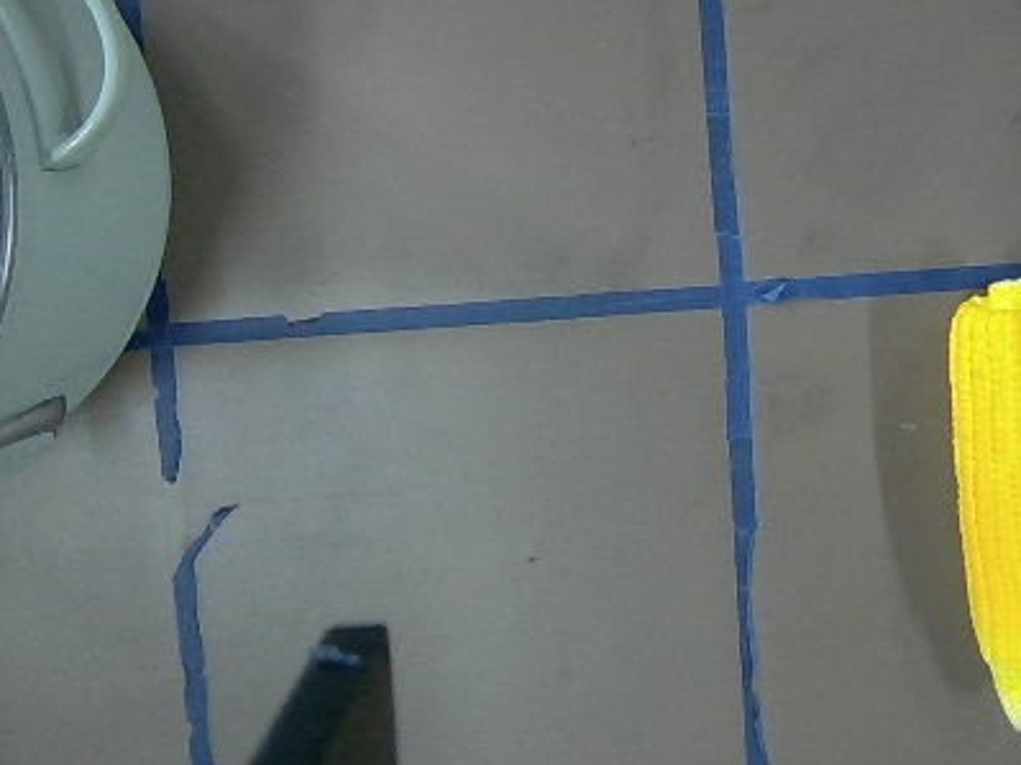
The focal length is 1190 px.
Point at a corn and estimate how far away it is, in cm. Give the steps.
Location: (1014, 341)
Edge pixels: (1015, 280), (1015, 727)
Apparent size = 727 − 280 = 447 px
Physical size ≈ 18.7 cm
Distance = focal length × physical size ÷ apparent size = 1190 × 18.7 ÷ 447 = 49.8 cm
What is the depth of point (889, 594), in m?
0.513
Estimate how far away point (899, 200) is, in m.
0.499
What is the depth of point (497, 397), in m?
0.506
